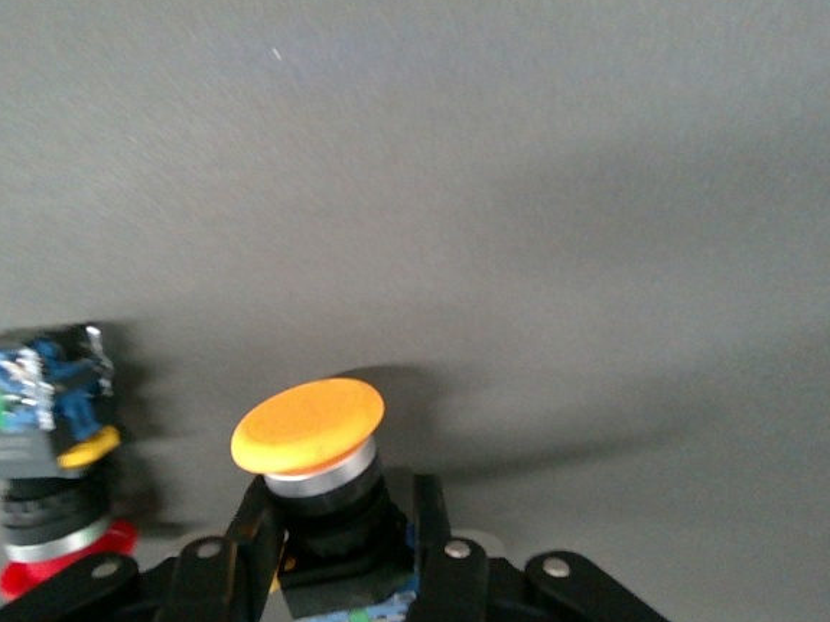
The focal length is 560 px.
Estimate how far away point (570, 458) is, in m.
0.164
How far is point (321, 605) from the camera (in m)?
0.136
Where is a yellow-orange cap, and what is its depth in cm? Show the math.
Pixel: (318, 422)
Endpoints: (234, 460), (379, 395)
Size in pixels = √((379 - 234)² + (460 - 395)²) = 159 px
True size ≈ 3.9 cm
Depth = focal length × true size / size in pixels = 560 × 3.9 / 159 = 13.7 cm
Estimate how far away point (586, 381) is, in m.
0.157
